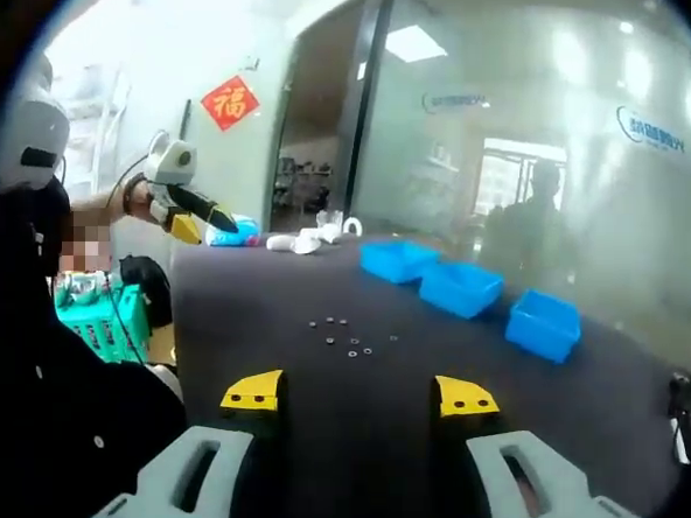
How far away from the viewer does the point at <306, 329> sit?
29.3 centimeters
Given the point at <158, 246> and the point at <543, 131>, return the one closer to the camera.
The point at <543, 131>
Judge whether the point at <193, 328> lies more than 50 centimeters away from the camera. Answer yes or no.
No
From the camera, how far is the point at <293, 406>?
17.5 centimeters
